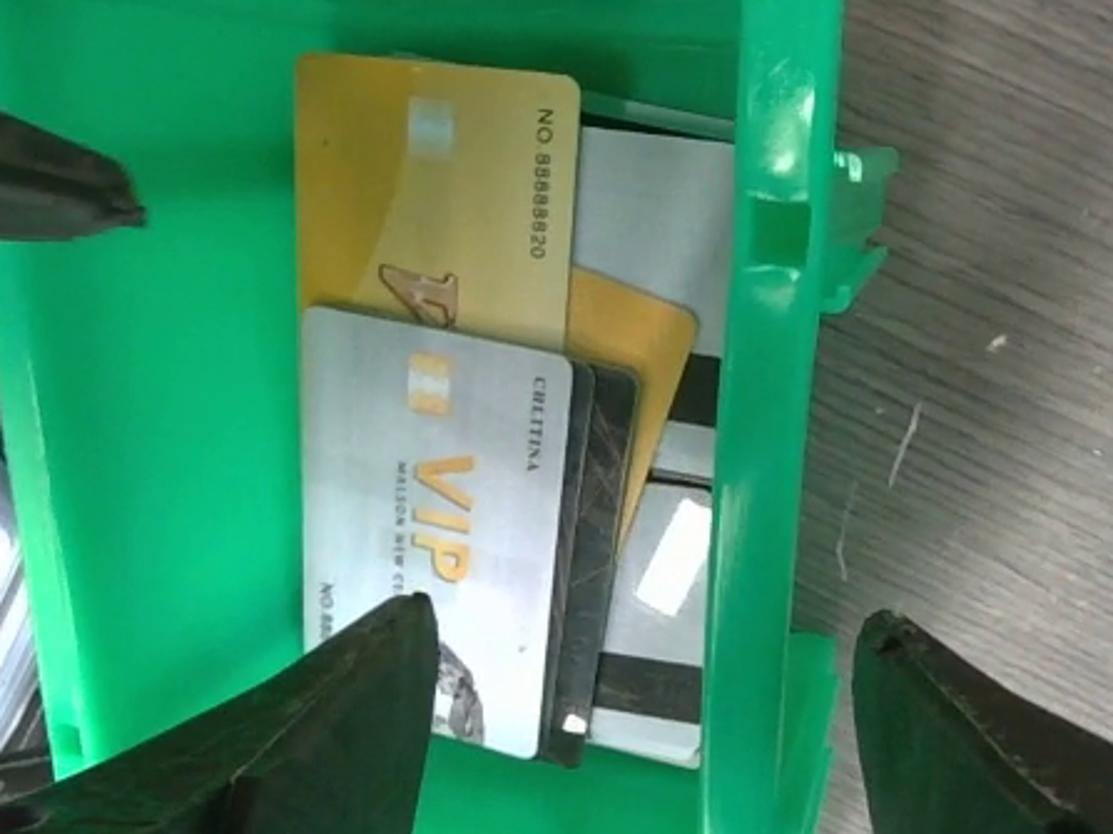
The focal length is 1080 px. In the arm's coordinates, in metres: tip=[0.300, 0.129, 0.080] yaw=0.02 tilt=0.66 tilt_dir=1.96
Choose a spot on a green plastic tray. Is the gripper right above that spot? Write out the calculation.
Green plastic tray: at (165, 292)
Spot straight below the gripper: (718, 526)
Offset right in the image ≈ -0.087 m
Offset up in the image ≈ 0.043 m
Image right, in the arm's axes = (cos(yaw), sin(yaw)) = (cos(0.02), sin(0.02)) = (1.000, 0.020)
Image up, in the arm's axes = (-sin(yaw), cos(yaw)) = (-0.020, 1.000)
Move = offset right × image right + offset up × image up = -0.087 × (1.000, 0.020) + 0.043 × (-0.020, 1.000) = (-0.088, 0.041) m
Target = tip + move = (0.300, 0.129) + (-0.088, 0.041) = (0.212, 0.170) m
Distance to move = √((-0.088)² + 0.041²) = 0.097 m
Lined up (within 0.02 m)? 0.097 ≥ 0.02, so no
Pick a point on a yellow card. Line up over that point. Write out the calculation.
Yellow card: at (436, 148)
Spot straight below the gripper: (718, 526)
Offset right in the image ≈ -0.049 m
Offset up in the image ≈ 0.066 m
Image right, in the arm's axes = (cos(yaw), sin(yaw)) = (cos(0.02), sin(0.02)) = (1.000, 0.020)
Image up, in the arm's axes = (-sin(yaw), cos(yaw)) = (-0.020, 1.000)
Move = offset right × image right + offset up × image up = -0.049 × (1.000, 0.020) + 0.066 × (-0.020, 1.000) = (-0.050, 0.065) m
Target = tip + move = (0.300, 0.129) + (-0.050, 0.065) = (0.250, 0.194) m
Distance to move = √((-0.050)² + 0.065²) = 0.082 m
Lined up to begin with (within 0.02 m)? 0.082 ≥ 0.02, so no
